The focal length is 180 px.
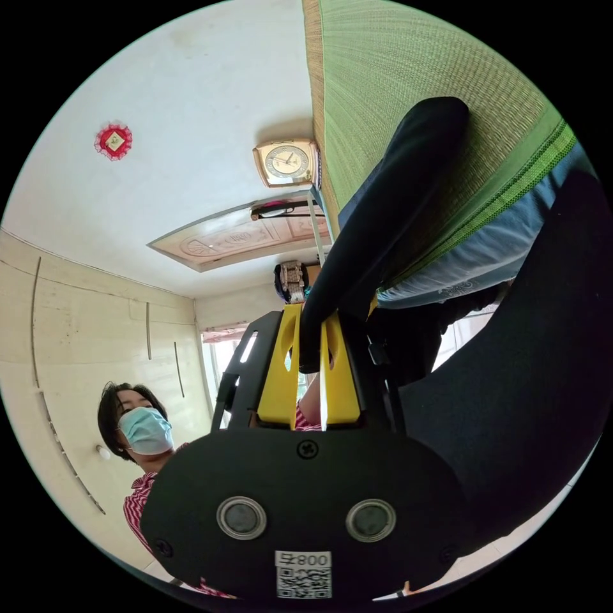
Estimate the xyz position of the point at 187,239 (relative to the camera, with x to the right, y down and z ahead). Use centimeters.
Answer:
(-163.2, -97.8, 195.8)

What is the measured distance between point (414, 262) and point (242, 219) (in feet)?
7.015

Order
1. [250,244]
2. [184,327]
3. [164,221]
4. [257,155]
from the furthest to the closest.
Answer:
[184,327] > [250,244] > [164,221] > [257,155]

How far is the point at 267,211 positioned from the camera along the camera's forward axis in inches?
67.07

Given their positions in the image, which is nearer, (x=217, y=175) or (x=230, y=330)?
(x=217, y=175)

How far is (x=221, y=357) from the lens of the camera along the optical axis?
15.271ft

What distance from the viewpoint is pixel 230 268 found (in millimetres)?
3122

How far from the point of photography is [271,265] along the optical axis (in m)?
3.325

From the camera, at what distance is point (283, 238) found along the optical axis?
2.642m

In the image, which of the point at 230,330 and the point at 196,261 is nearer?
the point at 196,261

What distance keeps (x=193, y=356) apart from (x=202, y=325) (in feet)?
2.876

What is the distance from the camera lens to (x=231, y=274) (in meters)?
3.390

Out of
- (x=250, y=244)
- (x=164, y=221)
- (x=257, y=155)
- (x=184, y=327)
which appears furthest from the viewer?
(x=184, y=327)

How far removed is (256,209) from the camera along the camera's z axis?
1.713 metres

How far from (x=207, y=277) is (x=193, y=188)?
2335mm

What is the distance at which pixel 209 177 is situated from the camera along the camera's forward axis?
3.744 ft

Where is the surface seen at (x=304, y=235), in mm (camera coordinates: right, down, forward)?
(-77, -1202, 2655)

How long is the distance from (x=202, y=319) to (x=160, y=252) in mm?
2635

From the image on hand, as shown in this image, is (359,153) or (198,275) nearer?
(359,153)

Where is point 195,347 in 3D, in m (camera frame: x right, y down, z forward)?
(-3.108, 0.954, 4.281)

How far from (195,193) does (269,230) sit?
118.4 cm

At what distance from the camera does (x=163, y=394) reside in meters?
2.858

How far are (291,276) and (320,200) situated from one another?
181.2 cm
